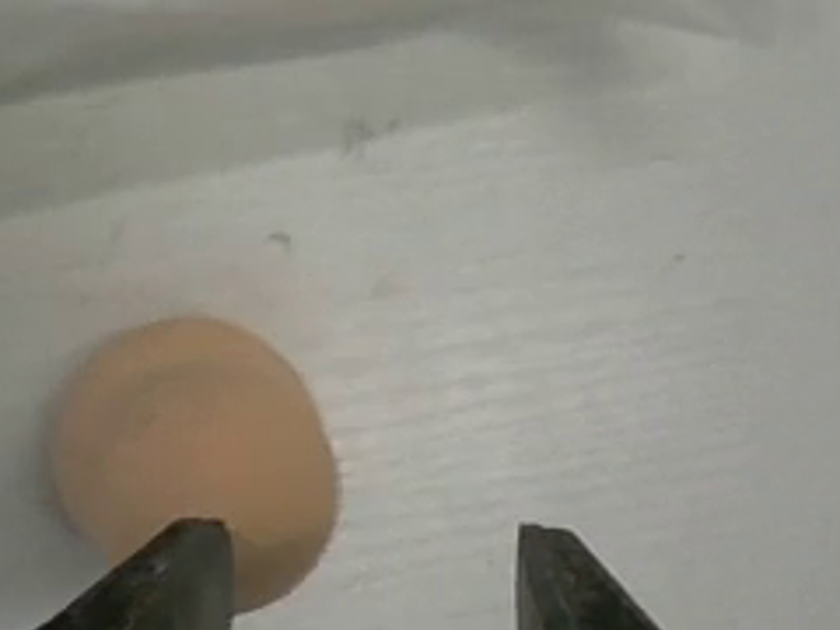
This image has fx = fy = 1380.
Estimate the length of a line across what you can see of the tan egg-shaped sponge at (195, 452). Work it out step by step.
Real size ~ 4.2 cm
Edge pixels: (63, 401), (337, 507)
Apparent size = sqrt((337 - 63)**2 + (507 - 401)**2) = 294 px
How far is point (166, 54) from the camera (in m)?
0.20
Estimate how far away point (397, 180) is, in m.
0.22
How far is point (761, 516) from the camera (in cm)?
24.8
